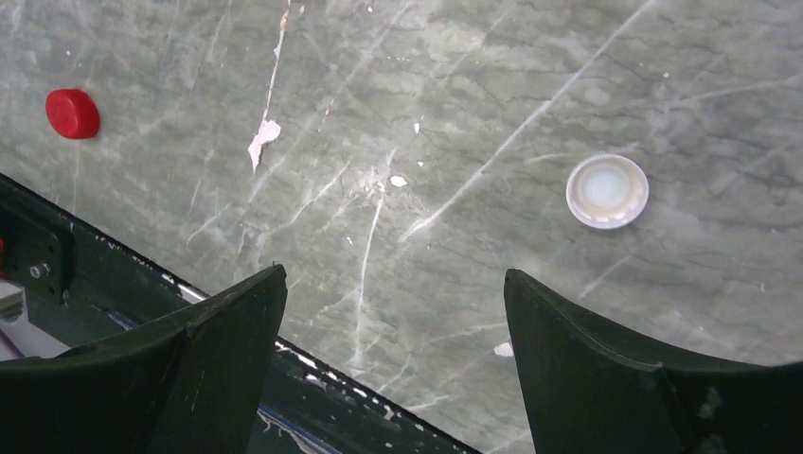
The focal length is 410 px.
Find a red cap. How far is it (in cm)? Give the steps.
Position in the image: (71, 109)
Edge pixels: (46, 113), (98, 113)
Apparent size = 98 - 46 = 52 px
Physical size ≈ 3.2 cm
Distance from the camera = focal length * physical size / apparent size = 410 * 3.2 / 52 = 25.2 cm
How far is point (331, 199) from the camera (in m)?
0.23
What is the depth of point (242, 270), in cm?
26.6
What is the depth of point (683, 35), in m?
0.16
